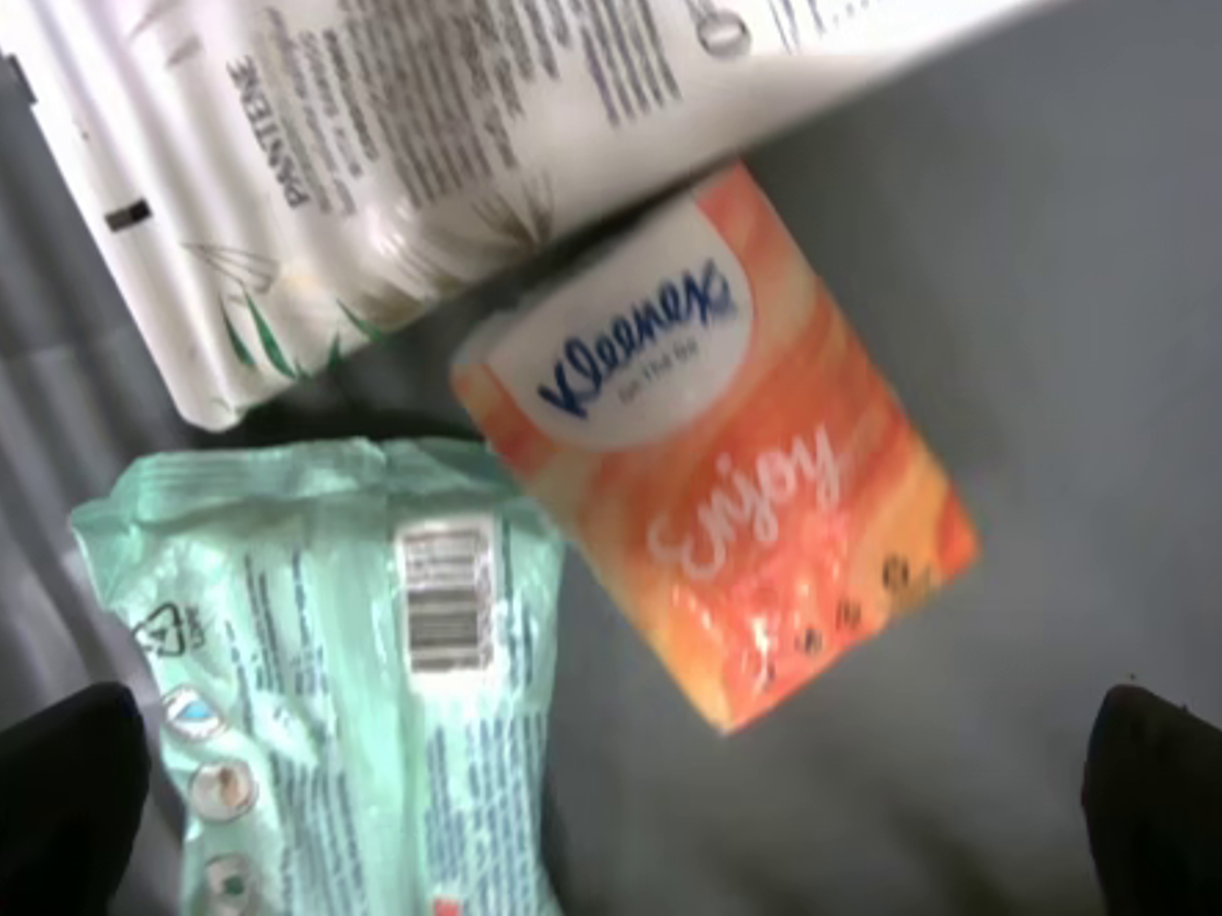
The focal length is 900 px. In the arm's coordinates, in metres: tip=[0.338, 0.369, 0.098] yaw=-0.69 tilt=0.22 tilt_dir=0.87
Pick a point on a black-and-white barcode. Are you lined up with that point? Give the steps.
Black-and-white barcode: at (445, 547)
Going straight down, the gripper lands at: (597, 585)
Offset right in the picture ≈ -0.025 m
Offset up in the picture ≈ 0.000 m
Picture right, in the arm's axes = (cos(yaw), sin(yaw)) = (cos(-0.69), sin(-0.69)) = (0.771, -0.637)
Picture up, in the arm's axes = (-sin(yaw), cos(yaw)) = (0.637, 0.771)
Move = offset right × picture right + offset up × picture up = -0.025 × (0.771, -0.637) + 0.000 × (0.637, 0.771) = (-0.019, 0.016) m
Goal = tip + move = (0.338, 0.369) + (-0.019, 0.016) = (0.319, 0.385) m
Length of the move = √((-0.019)² + 0.016²) = 0.025 m
Lined up (within 0.02 m)? 0.025 ≥ 0.02, so no
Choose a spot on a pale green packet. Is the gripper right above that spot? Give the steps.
Pale green packet: at (329, 572)
Going straight down, the gripper lands at: (597, 585)
Offset right in the picture ≈ -0.044 m
Offset up in the picture ≈ -0.004 m
Picture right, in the arm's axes = (cos(yaw), sin(yaw)) = (cos(-0.69), sin(-0.69)) = (0.771, -0.637)
Picture up, in the arm's axes = (-sin(yaw), cos(yaw)) = (0.637, 0.771)
Move = offset right × picture right + offset up × picture up = -0.044 × (0.771, -0.637) + (-0.004) × (0.637, 0.771) = (-0.036, 0.025) m
Goal = tip + move = (0.338, 0.369) + (-0.036, 0.025) = (0.302, 0.394) m
Length of the move = √((-0.036)² + 0.025²) = 0.044 m
Lined up (within 0.02 m)? 0.044 ≥ 0.02, so no
